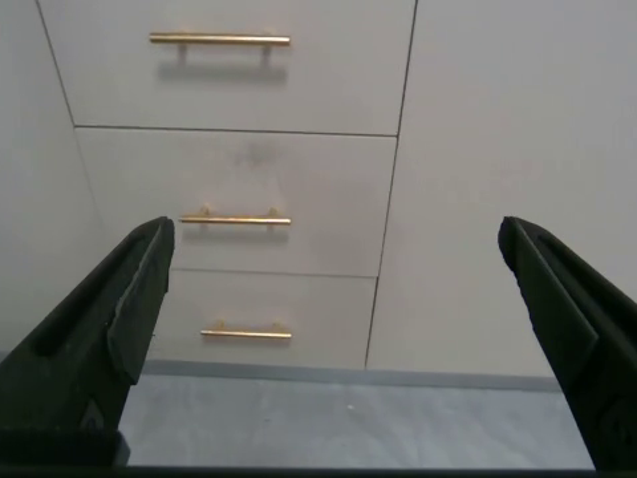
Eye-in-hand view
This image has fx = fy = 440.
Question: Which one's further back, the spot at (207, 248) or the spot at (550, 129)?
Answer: spot at (207, 248)

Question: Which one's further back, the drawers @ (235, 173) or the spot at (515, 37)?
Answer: drawers @ (235, 173)

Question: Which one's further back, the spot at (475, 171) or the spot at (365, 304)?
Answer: spot at (365, 304)

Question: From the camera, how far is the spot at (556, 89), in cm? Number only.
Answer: 49.4

